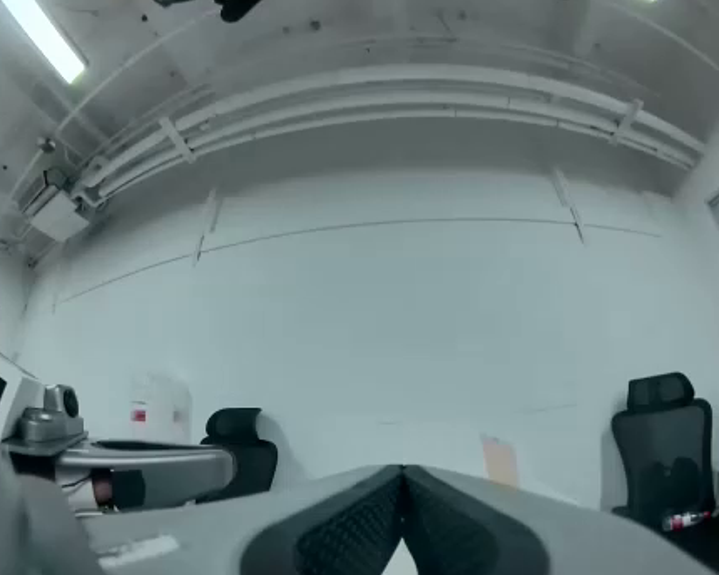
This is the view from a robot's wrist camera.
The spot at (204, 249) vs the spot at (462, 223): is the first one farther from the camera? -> yep
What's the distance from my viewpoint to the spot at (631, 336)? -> 0.93 m, roughly.
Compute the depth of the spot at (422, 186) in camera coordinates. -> Estimated at 1.58 m.
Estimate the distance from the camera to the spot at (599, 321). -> 1.01 m, roughly.
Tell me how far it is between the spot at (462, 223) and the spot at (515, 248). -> The distance is about 0.35 m.
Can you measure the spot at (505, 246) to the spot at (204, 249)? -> roughly 1.92 m
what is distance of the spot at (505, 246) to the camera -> Looks like 1.30 m.
